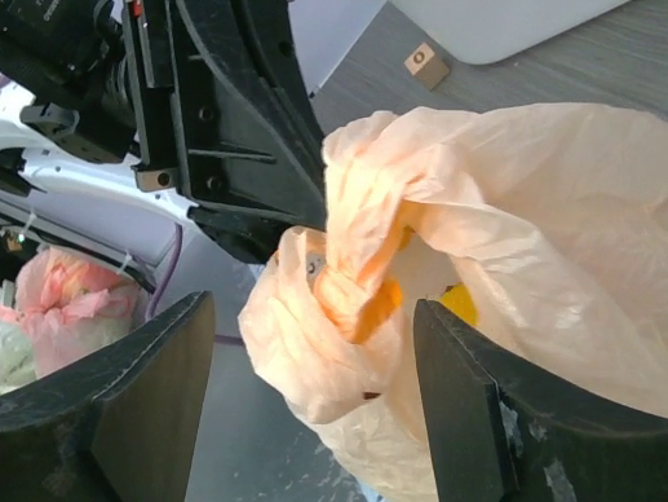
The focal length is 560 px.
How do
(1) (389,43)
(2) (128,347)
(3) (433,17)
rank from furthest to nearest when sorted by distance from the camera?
(1) (389,43)
(3) (433,17)
(2) (128,347)

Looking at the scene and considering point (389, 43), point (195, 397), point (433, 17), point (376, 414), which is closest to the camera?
point (195, 397)

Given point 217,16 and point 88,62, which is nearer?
point 217,16

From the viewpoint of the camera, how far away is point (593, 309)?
13.9 centimetres

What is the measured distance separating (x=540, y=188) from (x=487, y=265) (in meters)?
0.047

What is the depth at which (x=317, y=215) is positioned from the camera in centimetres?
20.2

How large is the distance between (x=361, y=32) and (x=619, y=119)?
1.964 feet

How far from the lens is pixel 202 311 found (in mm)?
138

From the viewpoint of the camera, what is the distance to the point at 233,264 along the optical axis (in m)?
0.717

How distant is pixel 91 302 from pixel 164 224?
15.7 cm

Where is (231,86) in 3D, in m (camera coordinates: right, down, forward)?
(-0.039, -0.063, 0.210)

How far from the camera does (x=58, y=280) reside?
83.6cm

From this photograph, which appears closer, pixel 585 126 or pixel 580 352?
pixel 580 352

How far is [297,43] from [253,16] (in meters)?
0.589

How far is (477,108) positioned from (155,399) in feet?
1.601

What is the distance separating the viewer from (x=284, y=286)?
19.5 centimetres

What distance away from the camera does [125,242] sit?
0.837 metres

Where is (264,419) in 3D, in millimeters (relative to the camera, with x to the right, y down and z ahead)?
(-70, 168, 557)

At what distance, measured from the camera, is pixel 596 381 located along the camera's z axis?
0.459 feet

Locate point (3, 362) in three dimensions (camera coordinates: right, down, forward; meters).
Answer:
(-0.611, 0.206, 1.009)

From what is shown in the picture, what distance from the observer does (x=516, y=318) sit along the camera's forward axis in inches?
5.58

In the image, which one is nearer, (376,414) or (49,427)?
(49,427)

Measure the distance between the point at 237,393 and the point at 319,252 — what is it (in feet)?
1.475
